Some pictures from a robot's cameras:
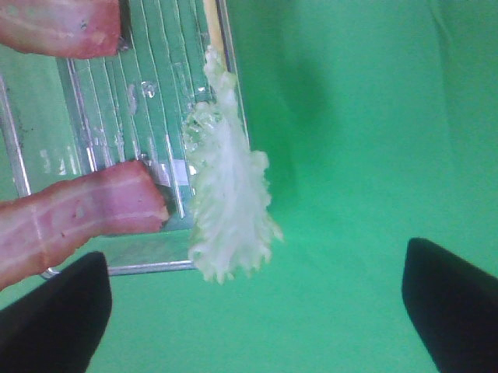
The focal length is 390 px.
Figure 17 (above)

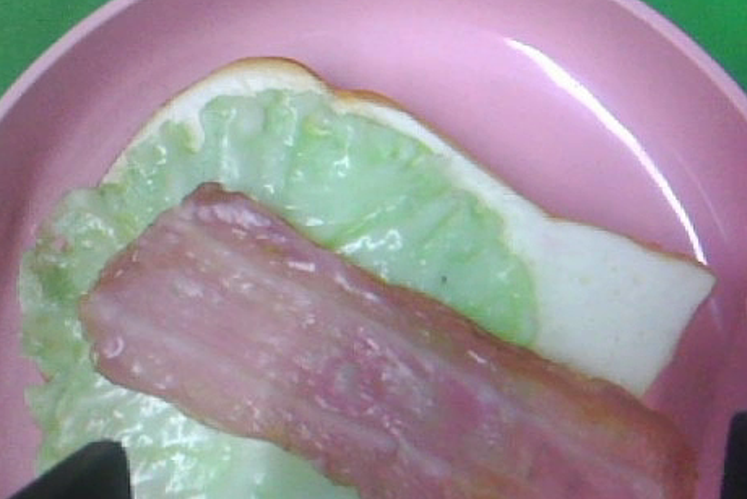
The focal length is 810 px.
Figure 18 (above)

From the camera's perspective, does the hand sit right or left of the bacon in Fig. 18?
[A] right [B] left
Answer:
[B] left
